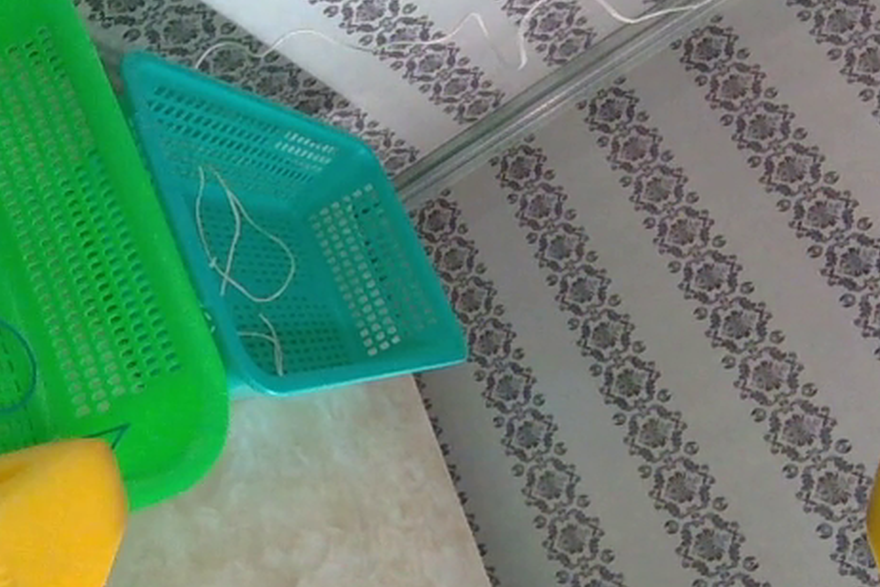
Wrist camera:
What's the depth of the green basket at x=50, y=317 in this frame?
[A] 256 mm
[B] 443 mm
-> [B] 443 mm
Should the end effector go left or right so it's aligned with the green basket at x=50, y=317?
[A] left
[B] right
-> [A] left
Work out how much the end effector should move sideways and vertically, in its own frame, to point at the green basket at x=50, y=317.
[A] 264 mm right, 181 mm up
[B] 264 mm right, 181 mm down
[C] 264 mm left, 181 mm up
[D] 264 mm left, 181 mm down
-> [D] 264 mm left, 181 mm down
